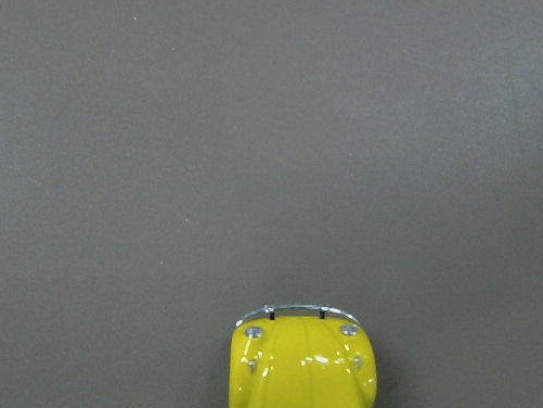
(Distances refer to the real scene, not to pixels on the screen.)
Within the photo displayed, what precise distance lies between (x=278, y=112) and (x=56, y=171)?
0.10 m

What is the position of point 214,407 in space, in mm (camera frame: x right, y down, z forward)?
(-21, 74, 186)

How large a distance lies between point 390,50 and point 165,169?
12.1 centimetres

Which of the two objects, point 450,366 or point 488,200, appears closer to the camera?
point 450,366

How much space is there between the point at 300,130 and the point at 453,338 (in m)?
0.11

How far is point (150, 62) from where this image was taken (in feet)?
0.73

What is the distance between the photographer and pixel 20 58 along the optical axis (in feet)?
0.71

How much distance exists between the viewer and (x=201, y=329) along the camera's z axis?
193 millimetres

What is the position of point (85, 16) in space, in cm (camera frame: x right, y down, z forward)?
(-8.4, -8.5, 22.5)

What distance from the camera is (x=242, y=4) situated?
23.6 cm

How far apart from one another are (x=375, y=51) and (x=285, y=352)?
151mm

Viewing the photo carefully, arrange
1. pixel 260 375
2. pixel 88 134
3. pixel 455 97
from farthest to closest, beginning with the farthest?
pixel 455 97 > pixel 88 134 > pixel 260 375

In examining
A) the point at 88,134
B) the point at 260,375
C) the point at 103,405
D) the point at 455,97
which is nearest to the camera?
the point at 260,375

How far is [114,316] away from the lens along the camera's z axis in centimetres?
19.1

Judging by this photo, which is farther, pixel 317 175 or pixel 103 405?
pixel 317 175

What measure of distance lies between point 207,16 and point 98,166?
0.285 feet

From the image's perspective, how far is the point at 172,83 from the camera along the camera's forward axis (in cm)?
22.1

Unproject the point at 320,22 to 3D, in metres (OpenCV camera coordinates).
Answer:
(0.023, -0.087, 0.238)

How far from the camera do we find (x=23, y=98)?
212 millimetres

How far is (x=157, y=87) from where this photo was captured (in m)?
0.22

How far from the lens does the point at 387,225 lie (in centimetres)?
21.4

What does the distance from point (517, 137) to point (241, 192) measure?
5.23 inches

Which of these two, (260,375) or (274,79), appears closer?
(260,375)
